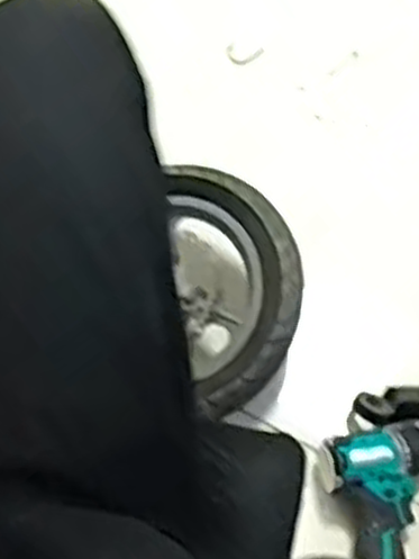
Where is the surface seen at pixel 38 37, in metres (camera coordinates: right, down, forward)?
(-0.099, -0.141, 0.501)

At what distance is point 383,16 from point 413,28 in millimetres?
48

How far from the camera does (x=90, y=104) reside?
48.4 cm

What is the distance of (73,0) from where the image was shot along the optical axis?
0.53 meters

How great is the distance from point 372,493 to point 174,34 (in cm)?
67.8

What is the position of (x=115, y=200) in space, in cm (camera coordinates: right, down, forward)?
(-4.8, -4.0, 44.5)

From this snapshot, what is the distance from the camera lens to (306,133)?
1.16m

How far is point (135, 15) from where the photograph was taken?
1219 mm

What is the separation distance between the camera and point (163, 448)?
439 mm

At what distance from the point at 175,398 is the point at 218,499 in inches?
2.15

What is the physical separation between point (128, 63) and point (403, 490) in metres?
0.56

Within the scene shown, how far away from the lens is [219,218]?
0.96m

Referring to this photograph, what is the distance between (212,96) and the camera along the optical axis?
3.834 feet

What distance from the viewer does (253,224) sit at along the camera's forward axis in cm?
94.9

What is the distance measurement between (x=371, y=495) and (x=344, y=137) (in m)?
0.49

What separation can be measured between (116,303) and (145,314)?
17 mm

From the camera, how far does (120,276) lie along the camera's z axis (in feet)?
1.43

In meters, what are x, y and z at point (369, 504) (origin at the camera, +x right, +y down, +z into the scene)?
(0.161, 0.226, 0.894)
